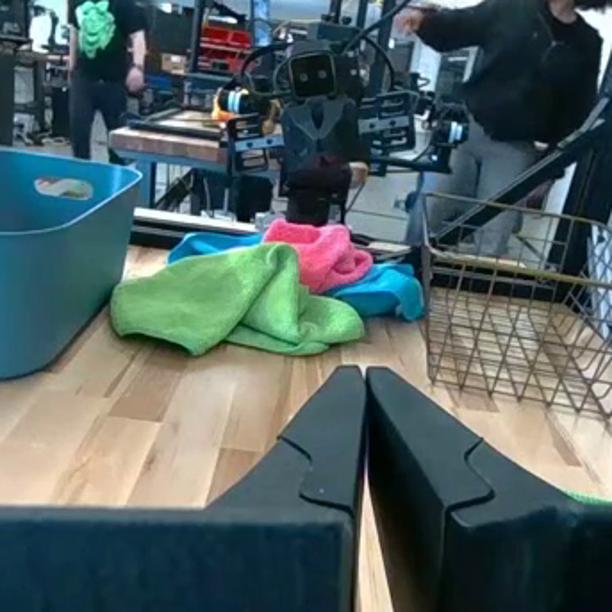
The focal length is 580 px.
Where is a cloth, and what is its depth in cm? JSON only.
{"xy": [227, 297], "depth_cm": 52.0}
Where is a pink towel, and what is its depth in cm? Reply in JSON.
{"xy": [334, 263], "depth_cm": 62.8}
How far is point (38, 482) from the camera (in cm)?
33.9
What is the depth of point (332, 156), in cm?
55.2
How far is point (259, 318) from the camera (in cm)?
53.4
